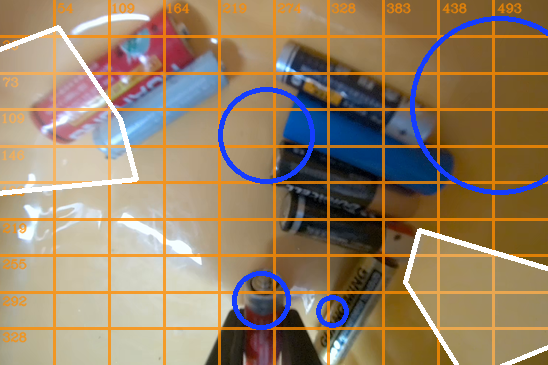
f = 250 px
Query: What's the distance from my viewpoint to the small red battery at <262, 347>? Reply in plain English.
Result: I'd say 8.8 cm.
